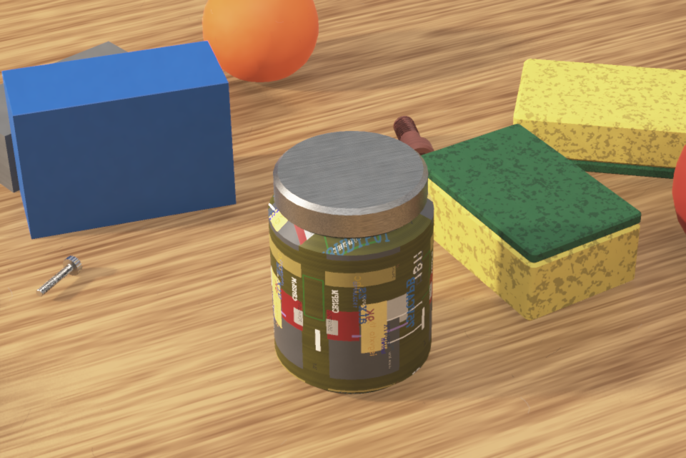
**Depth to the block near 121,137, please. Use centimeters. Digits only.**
79.1

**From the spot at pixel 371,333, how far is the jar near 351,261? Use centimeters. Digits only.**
3.9

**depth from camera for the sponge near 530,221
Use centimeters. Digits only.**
74.3

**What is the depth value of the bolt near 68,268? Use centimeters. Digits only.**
77.6

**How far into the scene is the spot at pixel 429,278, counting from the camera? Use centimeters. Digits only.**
69.0

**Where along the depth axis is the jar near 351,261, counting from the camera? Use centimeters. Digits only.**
65.6

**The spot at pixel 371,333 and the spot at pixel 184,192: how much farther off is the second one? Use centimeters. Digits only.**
14.0

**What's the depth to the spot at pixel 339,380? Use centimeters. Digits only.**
69.3

